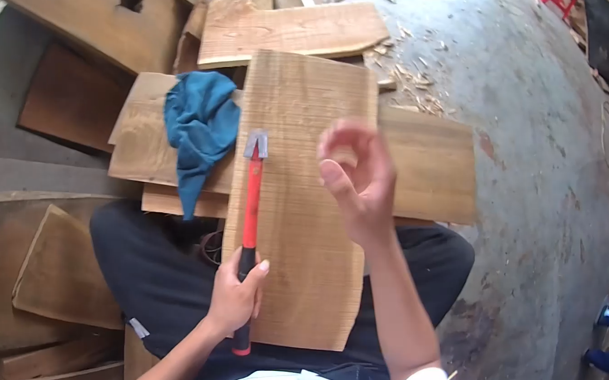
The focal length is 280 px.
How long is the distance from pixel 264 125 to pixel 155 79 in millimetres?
274

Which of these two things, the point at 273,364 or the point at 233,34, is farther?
the point at 233,34

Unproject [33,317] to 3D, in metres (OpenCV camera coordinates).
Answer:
(-0.636, 0.319, 0.376)

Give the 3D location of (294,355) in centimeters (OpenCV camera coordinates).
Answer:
(-0.9, 27.4, 40.5)

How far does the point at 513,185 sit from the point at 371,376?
1095 millimetres

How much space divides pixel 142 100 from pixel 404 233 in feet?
2.13

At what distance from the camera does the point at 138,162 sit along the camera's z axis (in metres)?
0.46

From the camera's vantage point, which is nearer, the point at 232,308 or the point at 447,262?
the point at 232,308

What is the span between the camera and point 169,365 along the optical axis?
29.6 cm

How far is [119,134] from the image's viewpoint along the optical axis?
18.67 inches

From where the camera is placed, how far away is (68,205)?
18.86 inches

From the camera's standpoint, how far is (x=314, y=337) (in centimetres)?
41.5

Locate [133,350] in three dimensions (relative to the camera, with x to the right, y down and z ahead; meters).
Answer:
(-0.511, 0.508, 0.643)

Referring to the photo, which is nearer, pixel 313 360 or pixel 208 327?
pixel 208 327

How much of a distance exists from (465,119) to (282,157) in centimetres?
100.2

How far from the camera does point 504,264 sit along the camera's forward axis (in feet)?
3.10

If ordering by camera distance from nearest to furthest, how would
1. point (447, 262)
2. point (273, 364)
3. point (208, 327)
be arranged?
point (208, 327) < point (273, 364) < point (447, 262)

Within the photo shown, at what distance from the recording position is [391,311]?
0.32 m

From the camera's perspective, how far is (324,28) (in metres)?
0.70

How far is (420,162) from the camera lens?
48.5cm

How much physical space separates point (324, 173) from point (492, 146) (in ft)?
3.87

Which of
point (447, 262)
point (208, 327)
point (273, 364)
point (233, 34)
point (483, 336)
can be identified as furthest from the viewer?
point (483, 336)

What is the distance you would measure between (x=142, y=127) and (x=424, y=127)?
55.2 cm
